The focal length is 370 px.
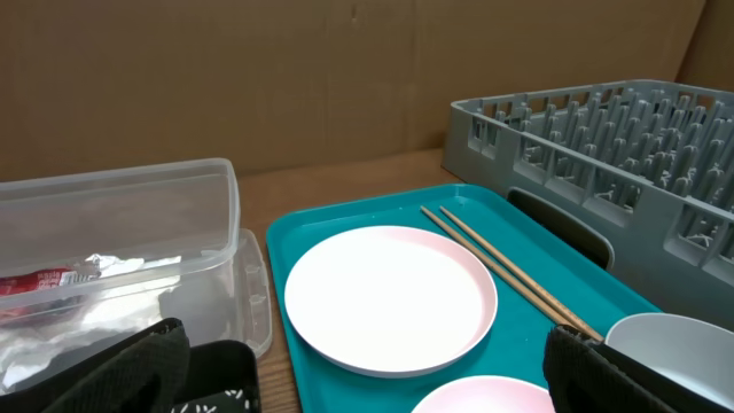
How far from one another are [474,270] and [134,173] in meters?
0.34

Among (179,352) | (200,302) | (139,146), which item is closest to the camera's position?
(179,352)

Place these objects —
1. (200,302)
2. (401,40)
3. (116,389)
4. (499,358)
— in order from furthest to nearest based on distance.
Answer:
(401,40)
(499,358)
(200,302)
(116,389)

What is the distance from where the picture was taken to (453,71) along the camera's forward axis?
63.5 centimetres

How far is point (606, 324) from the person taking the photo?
31.9cm

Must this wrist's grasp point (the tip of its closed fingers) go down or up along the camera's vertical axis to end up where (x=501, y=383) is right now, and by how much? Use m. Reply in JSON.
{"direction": "down", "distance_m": 0.070}

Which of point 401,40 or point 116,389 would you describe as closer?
point 116,389

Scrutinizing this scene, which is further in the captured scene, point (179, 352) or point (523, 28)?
point (523, 28)

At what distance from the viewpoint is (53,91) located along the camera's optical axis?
0.47 m

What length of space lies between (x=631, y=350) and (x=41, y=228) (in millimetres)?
515

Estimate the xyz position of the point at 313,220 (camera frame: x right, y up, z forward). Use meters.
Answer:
(-0.067, -0.016, 0.461)

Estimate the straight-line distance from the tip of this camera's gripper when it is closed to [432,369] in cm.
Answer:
19.6

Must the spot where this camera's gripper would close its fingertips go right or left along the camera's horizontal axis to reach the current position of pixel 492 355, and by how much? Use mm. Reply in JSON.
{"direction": "right", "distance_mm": 99}

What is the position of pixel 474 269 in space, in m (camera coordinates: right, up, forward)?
(0.102, -0.059, 0.359)

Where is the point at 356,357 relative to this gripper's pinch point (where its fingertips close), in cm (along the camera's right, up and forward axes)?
(-0.8, -8.1, 19.1)

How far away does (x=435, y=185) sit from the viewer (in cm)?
56.3

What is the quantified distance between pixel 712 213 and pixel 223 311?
1.259ft

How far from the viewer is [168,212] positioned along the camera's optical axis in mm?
381

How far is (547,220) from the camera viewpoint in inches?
17.26

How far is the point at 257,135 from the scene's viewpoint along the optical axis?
1.885 ft

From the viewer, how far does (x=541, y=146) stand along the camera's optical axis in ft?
1.43

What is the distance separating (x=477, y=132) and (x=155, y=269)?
448mm

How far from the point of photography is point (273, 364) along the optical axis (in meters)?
0.29

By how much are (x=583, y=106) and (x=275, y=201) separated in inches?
23.86

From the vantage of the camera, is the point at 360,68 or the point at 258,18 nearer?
the point at 258,18

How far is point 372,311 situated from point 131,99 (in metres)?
0.43

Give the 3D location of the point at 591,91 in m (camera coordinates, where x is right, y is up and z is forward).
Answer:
(0.423, 0.221, 0.700)
